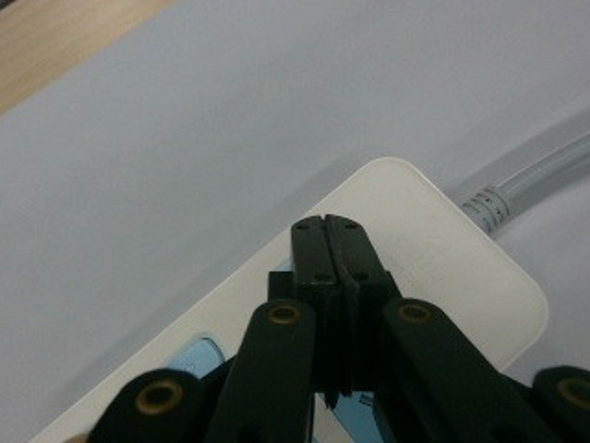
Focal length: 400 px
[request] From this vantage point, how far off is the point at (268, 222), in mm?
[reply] Maybe 164 mm.
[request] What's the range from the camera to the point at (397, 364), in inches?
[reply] Estimated at 2.6 in.
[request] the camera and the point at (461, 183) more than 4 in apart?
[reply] yes
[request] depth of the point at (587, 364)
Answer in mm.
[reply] Around 135 mm.
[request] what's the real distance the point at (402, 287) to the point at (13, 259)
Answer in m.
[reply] I get 0.166 m.
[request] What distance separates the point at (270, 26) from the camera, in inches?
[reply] Maybe 7.6 in.
